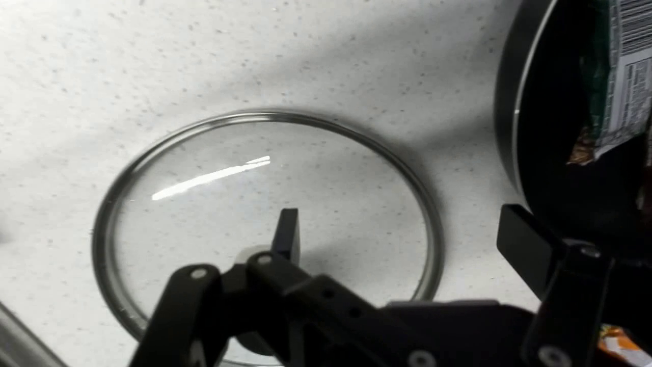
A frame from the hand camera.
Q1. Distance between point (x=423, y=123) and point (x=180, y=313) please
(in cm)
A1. 21.9 cm

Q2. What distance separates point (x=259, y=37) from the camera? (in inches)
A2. 9.2 in

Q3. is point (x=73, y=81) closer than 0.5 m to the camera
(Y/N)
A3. Y

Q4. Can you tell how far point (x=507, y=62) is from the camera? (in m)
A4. 0.219 m

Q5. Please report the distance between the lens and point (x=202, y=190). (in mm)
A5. 278 mm

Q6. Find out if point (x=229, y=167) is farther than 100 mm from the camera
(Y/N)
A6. Y

